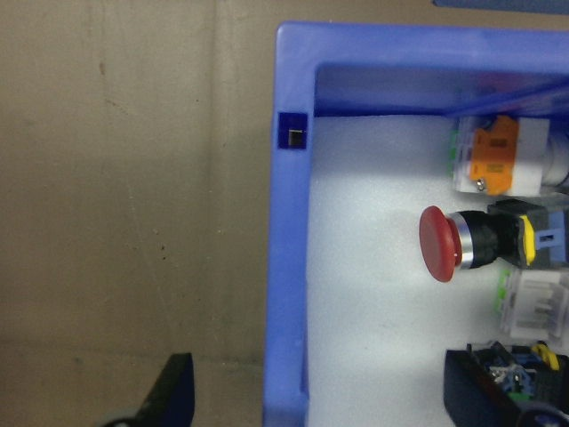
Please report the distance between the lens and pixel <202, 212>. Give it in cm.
That's 25.3 cm.
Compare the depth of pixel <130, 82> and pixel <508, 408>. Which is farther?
pixel <130, 82>
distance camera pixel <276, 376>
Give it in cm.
Depth: 12.3 cm.
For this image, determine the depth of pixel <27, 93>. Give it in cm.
Its depth is about 24.6 cm.
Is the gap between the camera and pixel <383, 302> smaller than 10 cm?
nope
